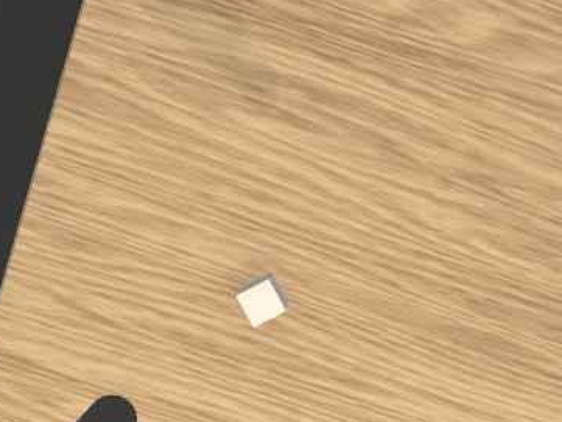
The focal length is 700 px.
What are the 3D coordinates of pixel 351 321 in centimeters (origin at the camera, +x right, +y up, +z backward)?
(3.5, -5.6, -34.8)

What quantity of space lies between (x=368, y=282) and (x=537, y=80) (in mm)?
128

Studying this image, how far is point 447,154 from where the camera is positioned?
33.7 cm

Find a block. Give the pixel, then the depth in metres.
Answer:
(262, 299), 0.332 metres

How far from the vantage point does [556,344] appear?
344 millimetres

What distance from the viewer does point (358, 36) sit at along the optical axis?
333 mm

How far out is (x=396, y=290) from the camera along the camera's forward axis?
1.133ft

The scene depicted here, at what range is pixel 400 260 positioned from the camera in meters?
0.344

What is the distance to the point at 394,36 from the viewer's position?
0.332m

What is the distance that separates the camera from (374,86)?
1.101ft

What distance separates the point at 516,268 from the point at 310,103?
131mm

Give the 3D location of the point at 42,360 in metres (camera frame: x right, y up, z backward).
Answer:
(-0.118, -0.075, -0.359)

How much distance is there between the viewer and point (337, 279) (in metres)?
0.347

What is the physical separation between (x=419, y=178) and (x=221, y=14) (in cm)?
12.1
